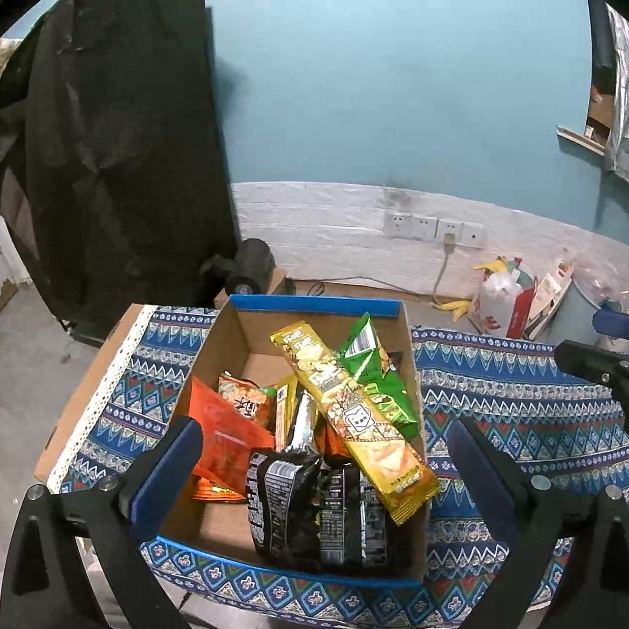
Operator: So which is further, the blue-rimmed cardboard box or the orange bag near (222, 442)? Tell me briefly.
Robot: It's the blue-rimmed cardboard box.
Operator: Would the long yellow pack go between two walls 6 cm apart?
Robot: Yes.
Operator: Work out how far the long yellow pack is from the camera's viewpoint. Answer in centimetres. A rough figure will do. Tell me briefly.
Robot: Somewhere near 23 cm.
Operator: quick check: the black roll or the green bag near (374, 374) closer to cam? Tell me briefly.
Robot: The green bag, I think.
Operator: How far are the long yellow pack near (350, 413) and the black multipack near (320, 511) from each other? Answer in centimetres. A rough figure will do. Tell me briefly.
Robot: Estimated: 8 cm.
Operator: What's the distance from my viewpoint to the black multipack? Answer in centimetres. A rough figure will do. Tell me briefly.
Robot: I'd estimate 20 cm.
